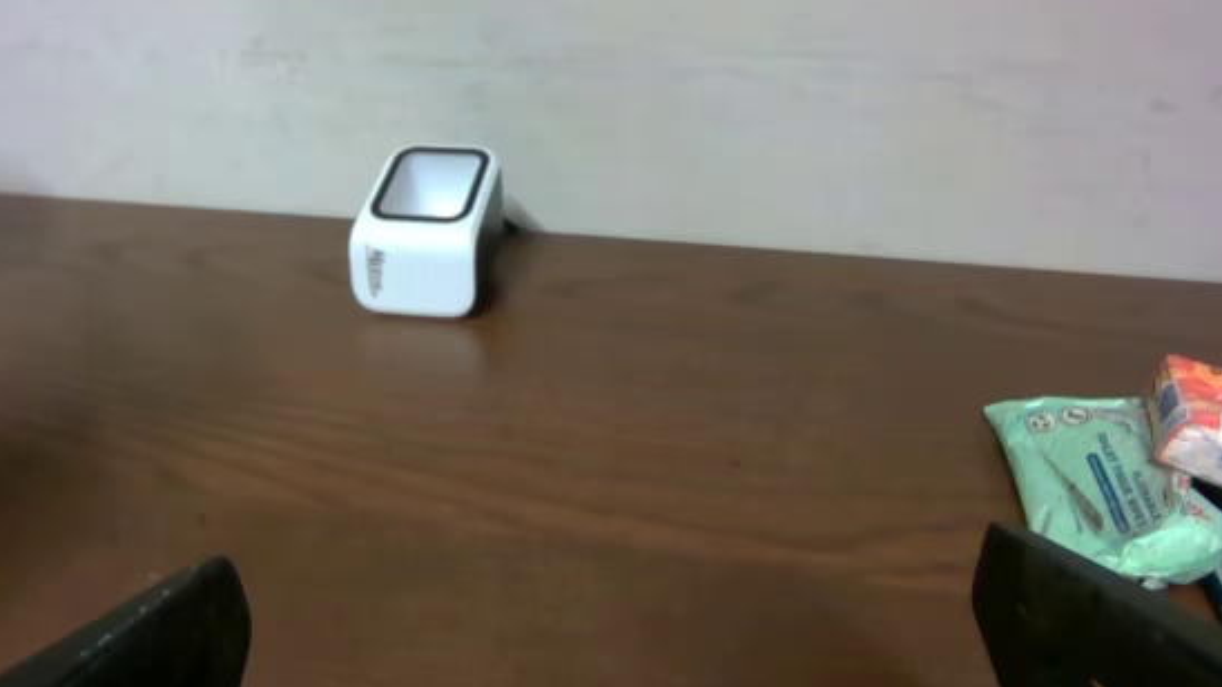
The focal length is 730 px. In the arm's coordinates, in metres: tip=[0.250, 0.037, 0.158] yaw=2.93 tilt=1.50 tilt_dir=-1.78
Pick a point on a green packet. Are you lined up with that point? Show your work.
Green packet: at (1093, 485)
Spot straight below the gripper: below the image
Offset right in the image: about 0.225 m
Offset up in the image: about 0.187 m
Image right, in the arm's axes = (cos(yaw), sin(yaw)) = (cos(2.93), sin(2.93)) = (-0.978, 0.210)
Image up, in the arm's axes = (-sin(yaw), cos(yaw)) = (-0.210, -0.978)
Move = offset right * image right + offset up * image up = 0.225 * (-0.978, 0.210) + 0.187 * (-0.210, -0.978) = (-0.259, -0.136) m
Goal = tip + move = (0.250, 0.037) + (-0.259, -0.136) = (-0.009, -0.099) m
Length of the move = sqrt((-0.259)^2 + (-0.136)^2) = 0.293 m
Lined up (within 0.02 m)? 0.293 >= 0.02, so no
